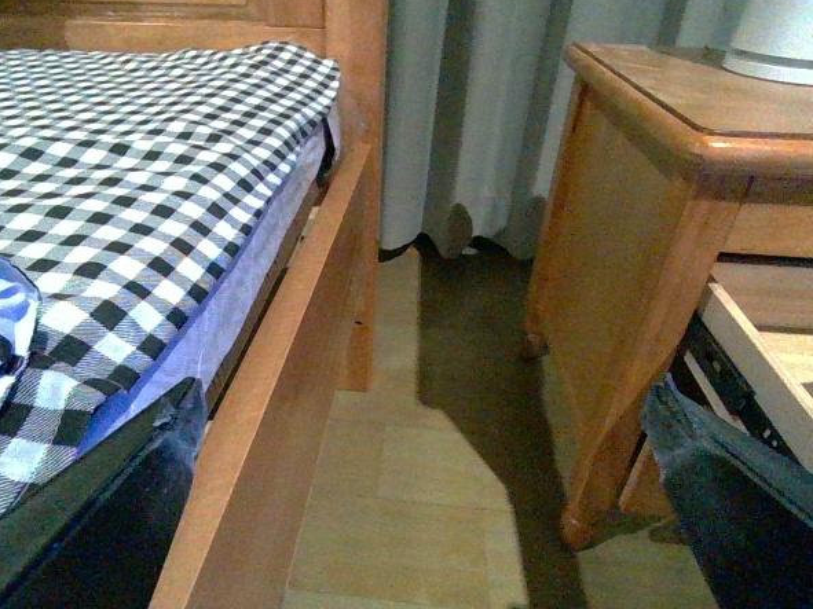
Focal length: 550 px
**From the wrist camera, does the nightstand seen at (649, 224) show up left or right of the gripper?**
Confirmed: right.

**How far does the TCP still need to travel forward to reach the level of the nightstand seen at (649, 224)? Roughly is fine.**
Around 35 cm forward.

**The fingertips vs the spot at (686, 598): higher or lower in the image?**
The fingertips are higher in the image.

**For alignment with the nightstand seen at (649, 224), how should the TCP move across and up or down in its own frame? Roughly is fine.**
Shift 23 cm right and 12 cm down.

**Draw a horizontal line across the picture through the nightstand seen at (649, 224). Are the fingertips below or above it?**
In the picture, the fingertips are below the nightstand seen at (649, 224).

